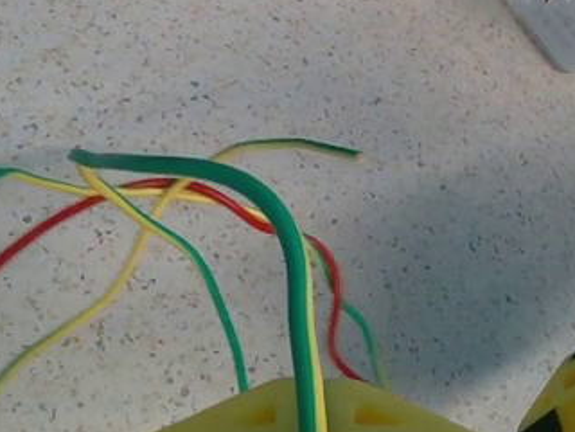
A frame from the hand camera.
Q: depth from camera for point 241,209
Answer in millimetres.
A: Roughly 316mm.
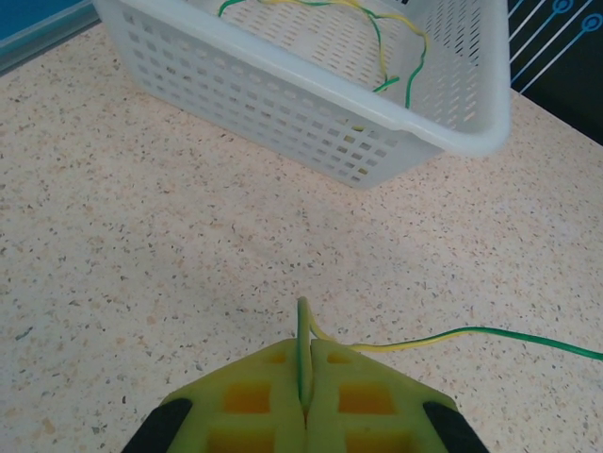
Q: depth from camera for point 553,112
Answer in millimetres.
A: Roughly 460mm.
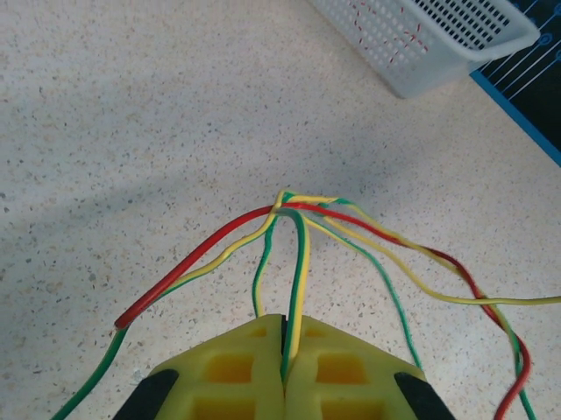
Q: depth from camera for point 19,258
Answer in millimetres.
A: Roughly 213mm.
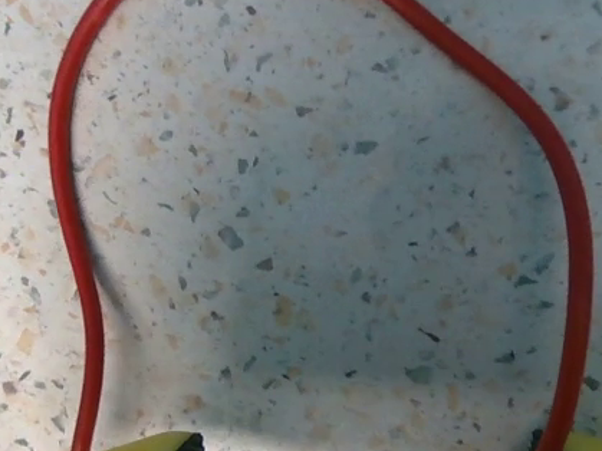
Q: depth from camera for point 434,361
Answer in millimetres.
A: Roughly 92mm.
